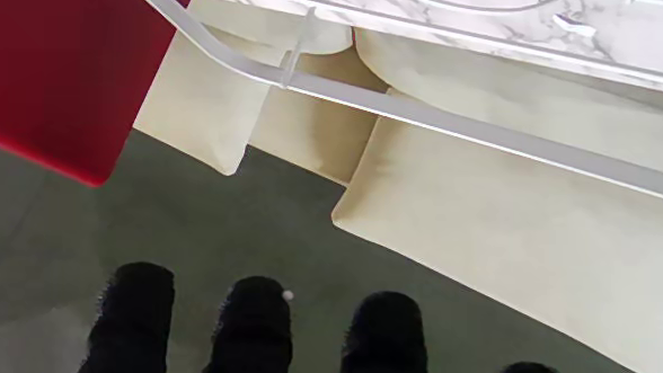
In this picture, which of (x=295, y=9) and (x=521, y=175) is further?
(x=521, y=175)

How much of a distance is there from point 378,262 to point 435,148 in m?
0.12

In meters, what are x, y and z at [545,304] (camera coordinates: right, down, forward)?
(0.177, 0.102, 0.562)

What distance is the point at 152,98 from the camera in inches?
27.37

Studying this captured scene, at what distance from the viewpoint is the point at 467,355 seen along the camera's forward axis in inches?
22.66

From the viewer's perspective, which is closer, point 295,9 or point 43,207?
point 295,9

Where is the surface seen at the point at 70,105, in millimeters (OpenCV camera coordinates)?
(-145, -46, 327)

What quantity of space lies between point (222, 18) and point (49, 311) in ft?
1.26

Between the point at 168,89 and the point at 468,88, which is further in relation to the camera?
the point at 168,89

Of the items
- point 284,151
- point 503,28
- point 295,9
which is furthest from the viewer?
point 284,151

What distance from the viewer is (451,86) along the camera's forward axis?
0.61 meters

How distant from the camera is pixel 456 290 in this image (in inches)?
23.39

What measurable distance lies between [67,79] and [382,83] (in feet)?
1.24

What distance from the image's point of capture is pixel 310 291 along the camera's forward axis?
0.62 m

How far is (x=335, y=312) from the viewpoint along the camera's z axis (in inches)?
23.92

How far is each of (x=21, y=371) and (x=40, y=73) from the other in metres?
0.48

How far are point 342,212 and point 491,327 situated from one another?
17.0 centimetres

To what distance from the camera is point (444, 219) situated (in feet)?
1.95

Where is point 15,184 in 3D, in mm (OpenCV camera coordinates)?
(-396, -4, 718)

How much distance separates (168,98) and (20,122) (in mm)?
396

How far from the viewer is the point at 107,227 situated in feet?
2.22

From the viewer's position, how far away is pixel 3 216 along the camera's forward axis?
710 millimetres

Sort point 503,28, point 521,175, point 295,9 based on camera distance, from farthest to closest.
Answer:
point 521,175
point 295,9
point 503,28
